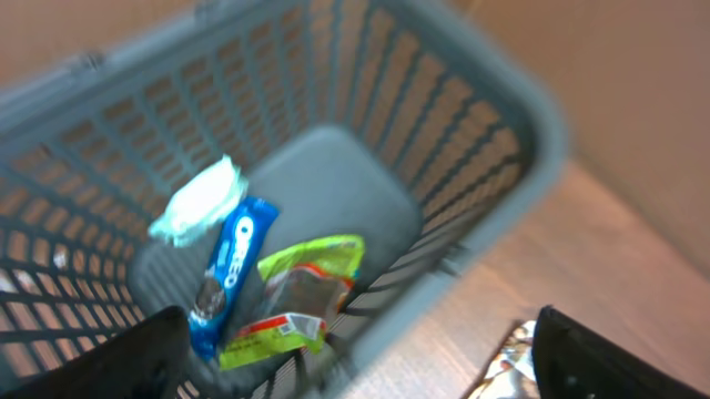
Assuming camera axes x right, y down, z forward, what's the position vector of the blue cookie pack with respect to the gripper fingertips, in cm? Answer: (-13.1, -1.3, 36.1)
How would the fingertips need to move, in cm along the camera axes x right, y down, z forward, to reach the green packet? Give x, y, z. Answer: (-5.3, 4.7, 31.1)
